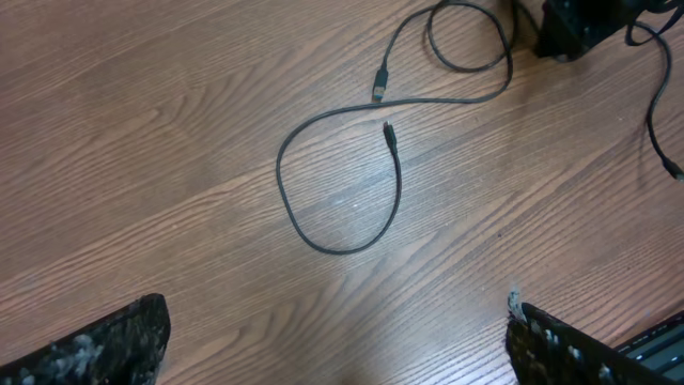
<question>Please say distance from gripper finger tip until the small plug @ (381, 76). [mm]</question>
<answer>roughly 381 millimetres</answer>
